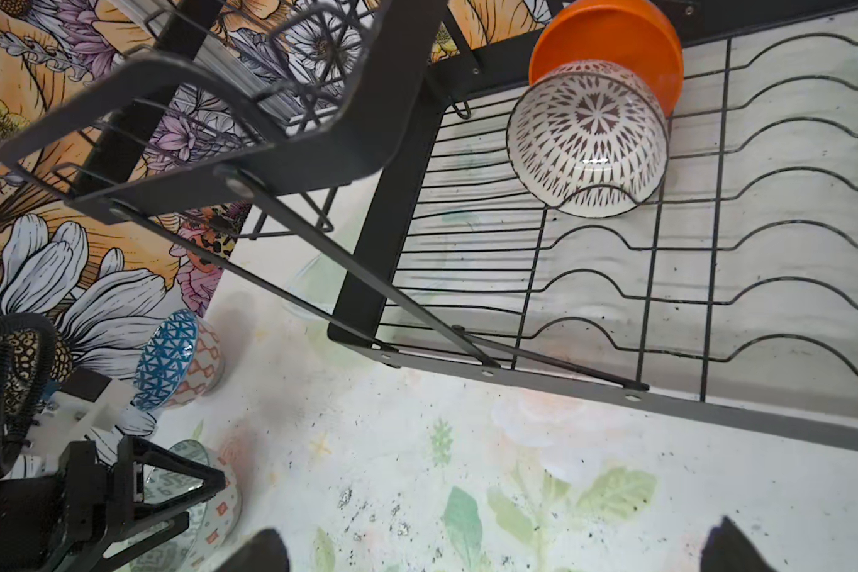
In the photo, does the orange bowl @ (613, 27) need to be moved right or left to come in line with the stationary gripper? left
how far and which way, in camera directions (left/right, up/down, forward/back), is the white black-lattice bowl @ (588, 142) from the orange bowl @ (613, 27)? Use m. left 0.007, then down 0.057, then forward 0.046
